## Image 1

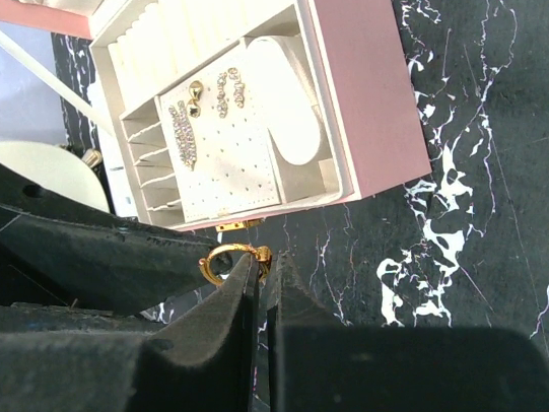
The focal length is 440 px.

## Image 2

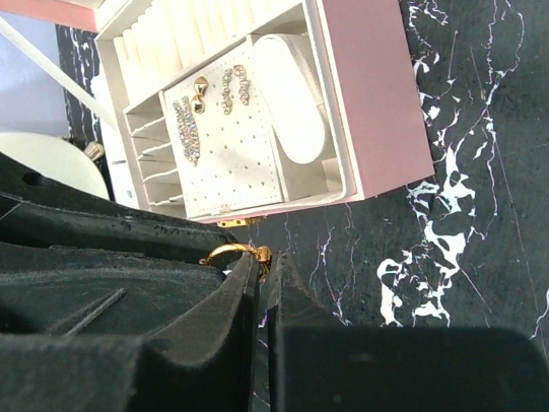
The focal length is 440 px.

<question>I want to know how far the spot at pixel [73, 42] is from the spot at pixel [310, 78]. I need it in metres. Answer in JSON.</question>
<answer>{"estimate_m": 0.506}</answer>
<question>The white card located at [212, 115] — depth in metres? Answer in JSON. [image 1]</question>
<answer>{"estimate_m": 0.287}</answer>
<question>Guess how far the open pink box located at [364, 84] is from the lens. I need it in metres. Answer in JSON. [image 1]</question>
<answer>{"estimate_m": 0.230}</answer>
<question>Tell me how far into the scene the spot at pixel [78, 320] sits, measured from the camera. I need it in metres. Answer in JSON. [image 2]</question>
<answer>{"estimate_m": 0.149}</answer>
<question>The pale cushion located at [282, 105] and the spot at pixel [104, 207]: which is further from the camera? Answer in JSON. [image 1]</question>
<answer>{"estimate": "spot at pixel [104, 207]"}</answer>
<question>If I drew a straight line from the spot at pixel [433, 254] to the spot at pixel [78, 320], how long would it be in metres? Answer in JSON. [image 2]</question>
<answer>{"estimate_m": 0.215}</answer>
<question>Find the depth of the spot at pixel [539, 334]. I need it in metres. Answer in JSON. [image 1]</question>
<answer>{"estimate_m": 0.243}</answer>
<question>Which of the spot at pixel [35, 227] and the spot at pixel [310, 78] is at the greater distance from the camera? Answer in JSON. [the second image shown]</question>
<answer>{"estimate": "spot at pixel [310, 78]"}</answer>
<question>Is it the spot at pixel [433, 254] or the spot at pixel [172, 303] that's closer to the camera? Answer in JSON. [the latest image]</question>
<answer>{"estimate": "spot at pixel [172, 303]"}</answer>
